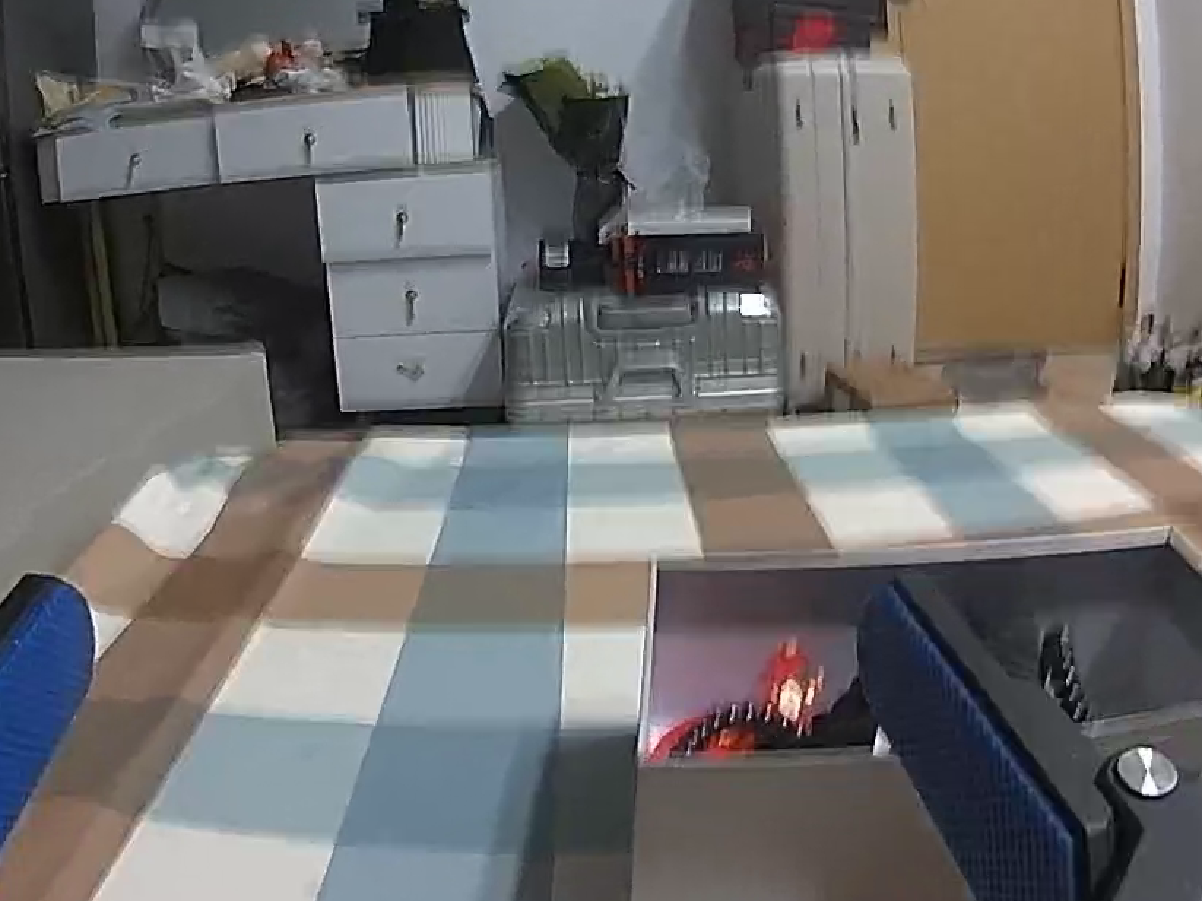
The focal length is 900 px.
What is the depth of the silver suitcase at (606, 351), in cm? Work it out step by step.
Actual size ≈ 46.2 cm
Edge pixels: (504, 351), (782, 351)
Size in the image = 782 − 504 = 278 px
Distance from the camera = focal length × actual size ÷ size in the image = 900 × 46.2 ÷ 278 = 149.6 cm
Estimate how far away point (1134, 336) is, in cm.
183.3
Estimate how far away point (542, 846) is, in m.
0.224
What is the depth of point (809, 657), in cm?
25.4
